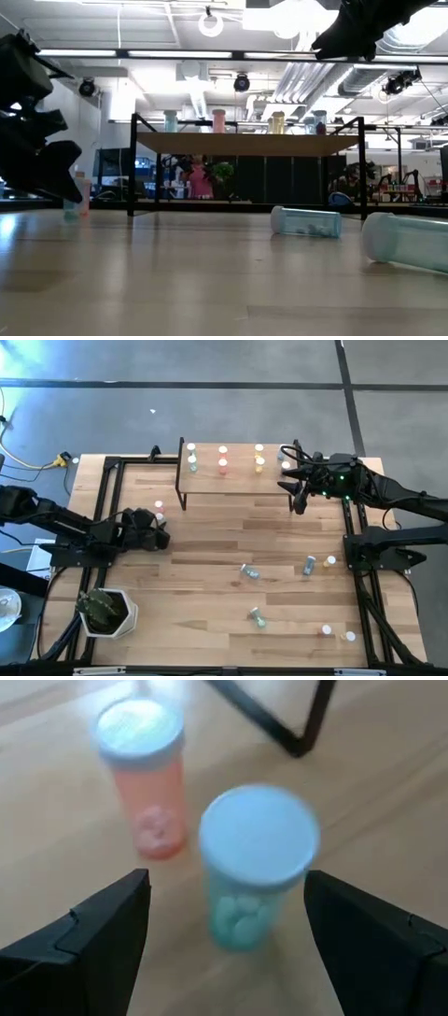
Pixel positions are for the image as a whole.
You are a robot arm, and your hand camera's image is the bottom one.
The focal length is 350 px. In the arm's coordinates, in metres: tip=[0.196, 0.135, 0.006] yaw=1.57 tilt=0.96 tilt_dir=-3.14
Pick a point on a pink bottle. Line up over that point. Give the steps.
Pink bottle: pixel (146, 779)
Spot straight below the gripper: (235, 886)
Error right in the image ≈ -0.026 m
Error up in the image ≈ 0.021 m
Image right, in the arm's axes = (cos(yaw), sin(yaw)) = (cos(1.57), sin(1.57)) = (0.001, 1.000)
Image up, in the arm's axes = (-sin(yaw), cos(yaw)) = (-1.000, 0.001)
Move = error right × image right + error up × image up = -0.026 × (0.001, 1.000) + 0.021 × (-1.000, 0.001) = (-0.021, -0.026) m
New position = tip + move = (0.196, 0.135) + (-0.021, -0.026) = (0.175, 0.109) m
Distance to move = √((-0.021)² + (-0.026)²) = 0.033 m
Lined up to begin with (within 0.02 m)? 0.033 ≥ 0.02, so no
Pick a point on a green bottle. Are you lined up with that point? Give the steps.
Green bottle: pixel (252, 869)
Spot straight below the gripper: (235, 886)
Error right in the image ≈ 0.002 m
Error up in the image ≈ -0.008 m (measured parallel to the ground, though from here the point appears above the landing spot)
Image right, in the arm's axes = (cos(yaw), sin(yaw)) = (cos(1.57), sin(1.57)) = (0.001, 1.000)
Image up, in the arm's axes = (-sin(yaw), cos(yaw)) = (-1.000, 0.001)
Move = error right × image right + error up × image up = 0.002 × (0.001, 1.000) + (-0.008) × (-1.000, 0.001) = (0.008, 0.002) m
New position = tip + move = (0.196, 0.135) + (0.008, 0.002) = (0.204, 0.137) m
Distance to move = √(0.008² + 0.002²) = 0.008 m
Lined up (within 0.02 m)? 0.008 < 0.02, so yes
